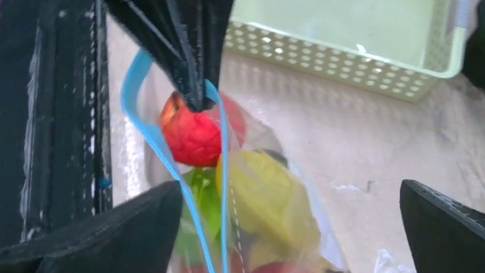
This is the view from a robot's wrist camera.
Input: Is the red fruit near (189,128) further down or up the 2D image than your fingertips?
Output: In the 2D image, the red fruit near (189,128) appears further up.
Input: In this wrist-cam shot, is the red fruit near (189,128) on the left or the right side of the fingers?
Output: Left for the red fruit near (189,128).
